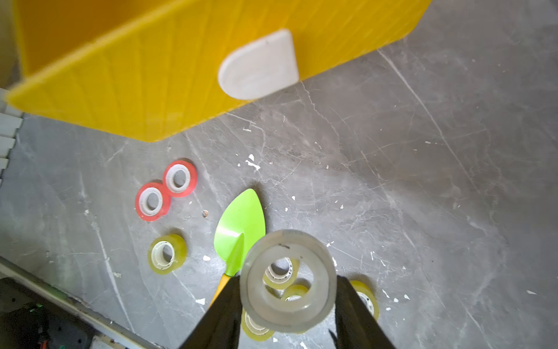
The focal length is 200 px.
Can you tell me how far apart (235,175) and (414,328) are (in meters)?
0.287

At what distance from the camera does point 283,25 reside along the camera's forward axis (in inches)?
3.09

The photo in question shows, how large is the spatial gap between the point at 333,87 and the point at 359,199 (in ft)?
0.489

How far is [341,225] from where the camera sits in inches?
10.14

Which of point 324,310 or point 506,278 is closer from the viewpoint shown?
point 324,310

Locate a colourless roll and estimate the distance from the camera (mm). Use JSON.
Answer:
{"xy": [326, 281], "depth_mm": 94}

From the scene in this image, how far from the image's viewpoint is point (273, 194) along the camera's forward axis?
27.6 cm

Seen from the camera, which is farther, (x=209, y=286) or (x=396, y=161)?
(x=209, y=286)

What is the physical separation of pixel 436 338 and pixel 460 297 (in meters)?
0.053

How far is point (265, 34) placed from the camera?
81mm

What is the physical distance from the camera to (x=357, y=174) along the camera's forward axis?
261mm

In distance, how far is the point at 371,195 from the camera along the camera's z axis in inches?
10.06

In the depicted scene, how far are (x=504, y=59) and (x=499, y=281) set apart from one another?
25.4cm

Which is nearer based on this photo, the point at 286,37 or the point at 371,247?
the point at 286,37

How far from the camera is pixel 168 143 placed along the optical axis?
0.310 m

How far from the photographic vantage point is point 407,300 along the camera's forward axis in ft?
0.778

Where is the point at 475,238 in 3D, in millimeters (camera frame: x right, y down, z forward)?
(226, 71, 233)

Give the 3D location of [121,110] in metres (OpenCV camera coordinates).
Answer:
(-0.079, -0.029, 0.095)
